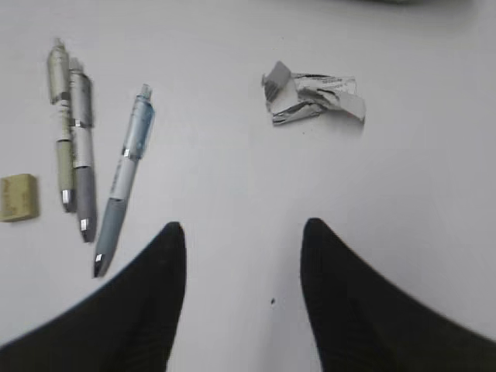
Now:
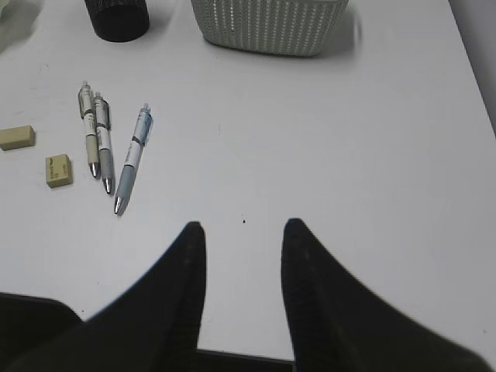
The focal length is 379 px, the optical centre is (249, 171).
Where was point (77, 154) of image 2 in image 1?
[46, 167]
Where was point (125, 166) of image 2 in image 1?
[111, 200]
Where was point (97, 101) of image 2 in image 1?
[73, 78]
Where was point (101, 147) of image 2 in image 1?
[76, 164]
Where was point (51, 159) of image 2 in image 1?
[7, 181]
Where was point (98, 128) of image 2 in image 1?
[74, 128]
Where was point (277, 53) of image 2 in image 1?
out of view
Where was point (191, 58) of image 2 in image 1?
out of view
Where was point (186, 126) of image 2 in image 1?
[202, 129]
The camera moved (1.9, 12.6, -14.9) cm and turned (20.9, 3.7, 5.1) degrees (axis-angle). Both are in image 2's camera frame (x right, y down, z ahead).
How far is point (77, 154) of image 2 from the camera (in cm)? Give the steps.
Same point in image 1: (46, 167)
Lens distortion: small
Corrected for the turn = (46, 167) rotated by (-20.9, -3.7, -5.1) degrees = (3, 336)
Disparity in y = 336 - 154 = 182 px
Pixels from centre = 336 - 171 = 165 px
Depth = (focal length * move down - pixels from centre * move ahead) / disparity = (379 * 12.6 - 165 * (-14.9)) / 182 = (4775.4 - (-2458.5)) / 182 = 7233.9 / 182 = 39.7 cm
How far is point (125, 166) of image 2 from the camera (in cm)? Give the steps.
Same point in image 1: (111, 200)
Lens distortion: small
Corrected for the turn = (111, 200) rotated by (-20.9, -3.7, -5.1) degrees = (75, 369)
Disparity in y = 369 - 166 = 203 px
Pixels from centre = 369 - 171 = 198 px
Depth = (focal length * move down - pixels from centre * move ahead) / disparity = (379 * 12.6 - 198 * (-14.9)) / 203 = (4775.4 - (-2950.2)) / 203 = 7725.6 / 203 = 38.1 cm
